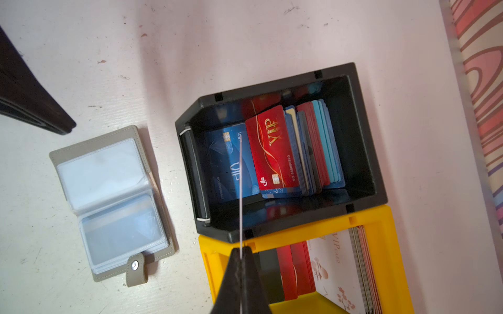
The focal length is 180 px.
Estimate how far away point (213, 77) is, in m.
0.233
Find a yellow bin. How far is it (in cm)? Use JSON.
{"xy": [376, 218], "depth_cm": 15.5}
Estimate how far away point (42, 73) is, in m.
0.227
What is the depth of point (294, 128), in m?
0.193
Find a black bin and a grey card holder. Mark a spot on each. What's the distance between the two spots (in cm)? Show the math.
Black bin: pixel (222, 109), depth: about 17.0 cm
Grey card holder: pixel (112, 194), depth: about 21.2 cm
Offset across the image: about 16.2 cm
Depth offset = 21.2 - 17.0 = 4.2 cm
Distance = sqrt(offset across the image^2 + depth offset^2) = sqrt(16.2^2 + 4.2^2) = 16.7 cm
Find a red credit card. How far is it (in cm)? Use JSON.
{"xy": [266, 127], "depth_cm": 20.8}
